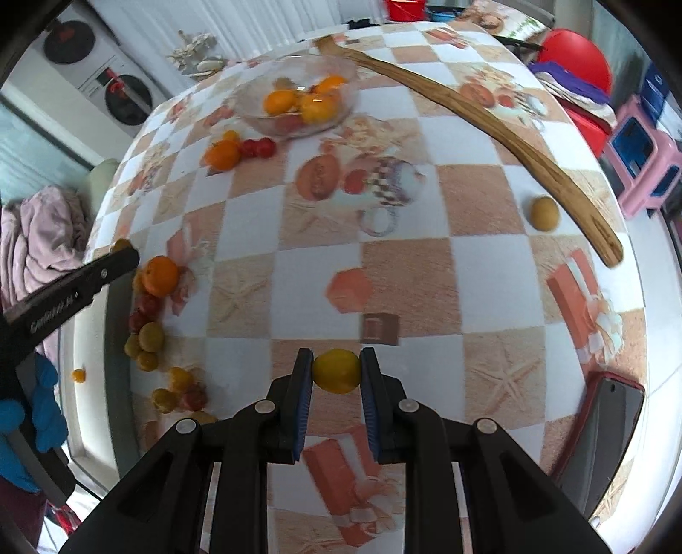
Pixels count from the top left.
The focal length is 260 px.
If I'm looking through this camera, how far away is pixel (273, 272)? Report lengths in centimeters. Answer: 19.4 centimetres.
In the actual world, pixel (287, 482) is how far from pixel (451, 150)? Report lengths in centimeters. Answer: 29.0 centimetres.
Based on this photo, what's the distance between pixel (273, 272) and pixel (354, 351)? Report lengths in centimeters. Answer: 8.5 centimetres.
